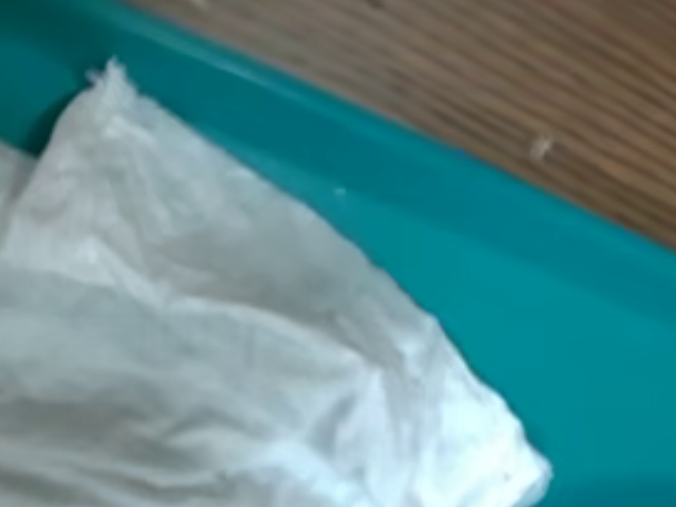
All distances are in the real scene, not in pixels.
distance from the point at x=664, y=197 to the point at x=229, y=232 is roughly thirteen centimetres
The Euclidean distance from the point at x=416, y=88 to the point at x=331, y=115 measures three centimetres.
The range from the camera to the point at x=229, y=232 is seventeen centimetres.
